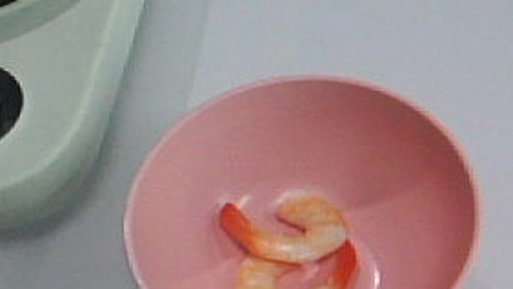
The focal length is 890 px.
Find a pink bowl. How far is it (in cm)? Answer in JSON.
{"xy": [346, 140], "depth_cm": 38.4}
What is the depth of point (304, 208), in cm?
38.8
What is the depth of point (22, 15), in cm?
39.0
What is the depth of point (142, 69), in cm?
45.7
